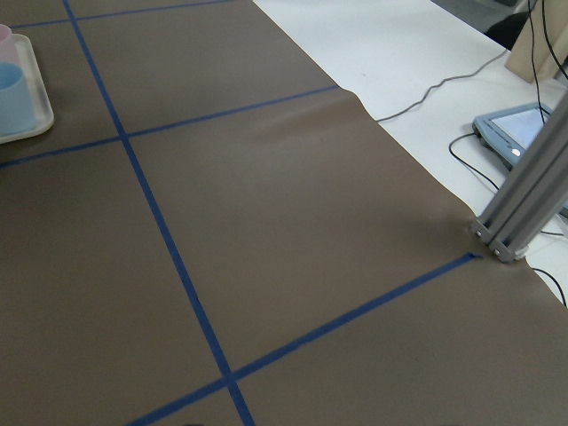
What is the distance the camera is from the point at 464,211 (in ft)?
1.921

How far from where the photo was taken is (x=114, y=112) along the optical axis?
660 millimetres

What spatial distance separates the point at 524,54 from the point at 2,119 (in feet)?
3.761

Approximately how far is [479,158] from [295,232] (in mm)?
508

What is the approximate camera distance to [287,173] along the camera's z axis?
605 mm

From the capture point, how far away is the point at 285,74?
0.779 meters

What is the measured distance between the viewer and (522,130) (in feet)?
2.846

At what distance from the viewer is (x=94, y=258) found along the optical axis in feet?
1.574

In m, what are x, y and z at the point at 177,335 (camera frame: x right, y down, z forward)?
(-0.112, 0.130, 0.430)

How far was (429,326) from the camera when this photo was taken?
46.5 cm

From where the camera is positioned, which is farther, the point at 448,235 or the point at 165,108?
the point at 165,108

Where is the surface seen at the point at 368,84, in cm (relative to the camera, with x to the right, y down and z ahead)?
(20.0, -30.3, 98.1)

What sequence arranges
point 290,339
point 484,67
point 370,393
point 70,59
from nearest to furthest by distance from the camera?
point 370,393, point 290,339, point 70,59, point 484,67

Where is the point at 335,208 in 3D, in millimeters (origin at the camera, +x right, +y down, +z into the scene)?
(69, -5, 569)

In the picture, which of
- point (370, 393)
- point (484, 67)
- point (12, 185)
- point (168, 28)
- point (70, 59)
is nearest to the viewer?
point (370, 393)

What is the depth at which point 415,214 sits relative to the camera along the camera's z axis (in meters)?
0.576

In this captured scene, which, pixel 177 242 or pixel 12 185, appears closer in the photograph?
pixel 177 242

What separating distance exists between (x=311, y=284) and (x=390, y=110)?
57.5 cm

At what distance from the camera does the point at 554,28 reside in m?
0.975

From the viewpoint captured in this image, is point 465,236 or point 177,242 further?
point 465,236

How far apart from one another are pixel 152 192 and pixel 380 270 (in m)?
0.318

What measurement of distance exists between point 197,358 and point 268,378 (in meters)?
0.074

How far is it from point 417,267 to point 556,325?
0.168m
